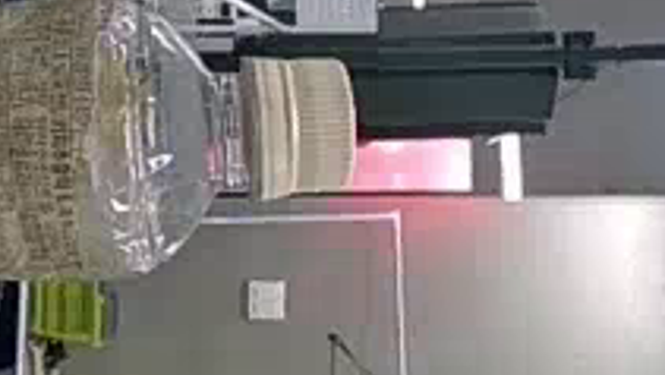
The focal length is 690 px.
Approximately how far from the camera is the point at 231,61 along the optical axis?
61.79 inches

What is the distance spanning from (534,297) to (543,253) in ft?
0.486

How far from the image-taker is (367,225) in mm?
2336

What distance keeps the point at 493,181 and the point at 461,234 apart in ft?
6.355

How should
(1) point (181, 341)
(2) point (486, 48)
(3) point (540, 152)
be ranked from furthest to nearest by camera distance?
(3) point (540, 152) → (1) point (181, 341) → (2) point (486, 48)

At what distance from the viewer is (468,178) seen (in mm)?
2382

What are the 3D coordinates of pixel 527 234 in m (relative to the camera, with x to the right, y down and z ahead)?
(0.638, 0.153, 2.374)

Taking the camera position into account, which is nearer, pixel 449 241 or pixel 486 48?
pixel 486 48

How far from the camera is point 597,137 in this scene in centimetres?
334.5

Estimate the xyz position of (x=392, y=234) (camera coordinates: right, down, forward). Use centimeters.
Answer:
(18.9, 15.2, 230.8)

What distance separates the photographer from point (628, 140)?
10.148 feet

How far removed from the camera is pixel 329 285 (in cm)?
230.4

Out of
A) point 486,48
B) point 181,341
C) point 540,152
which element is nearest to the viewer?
point 486,48

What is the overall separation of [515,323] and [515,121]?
87.2 centimetres

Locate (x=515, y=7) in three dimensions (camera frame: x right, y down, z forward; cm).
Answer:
(45.3, -45.2, 175.4)

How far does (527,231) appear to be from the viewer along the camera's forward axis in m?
2.375

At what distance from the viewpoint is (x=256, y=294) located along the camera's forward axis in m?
2.279

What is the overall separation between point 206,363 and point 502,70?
1.318 m

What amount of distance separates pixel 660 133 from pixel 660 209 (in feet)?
1.905

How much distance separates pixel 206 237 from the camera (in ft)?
7.498

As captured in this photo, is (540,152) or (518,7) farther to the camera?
(540,152)

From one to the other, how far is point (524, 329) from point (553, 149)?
1.649 m

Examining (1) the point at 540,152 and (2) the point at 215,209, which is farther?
(1) the point at 540,152
